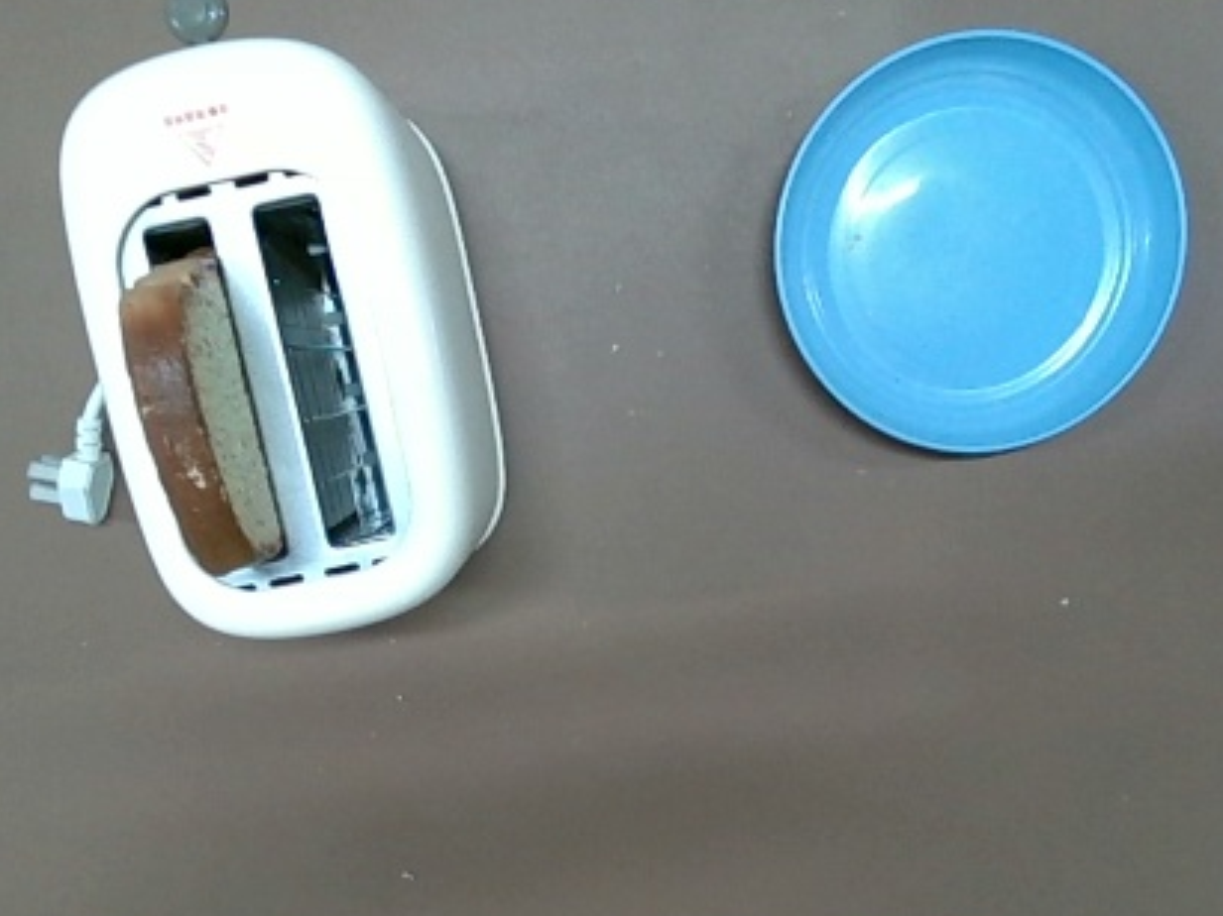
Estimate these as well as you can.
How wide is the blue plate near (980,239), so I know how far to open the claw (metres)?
0.199 m

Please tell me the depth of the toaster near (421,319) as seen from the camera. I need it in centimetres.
42.9 cm

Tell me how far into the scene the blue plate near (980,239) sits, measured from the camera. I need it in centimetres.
56.7 cm

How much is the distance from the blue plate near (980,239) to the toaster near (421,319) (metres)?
0.299 m

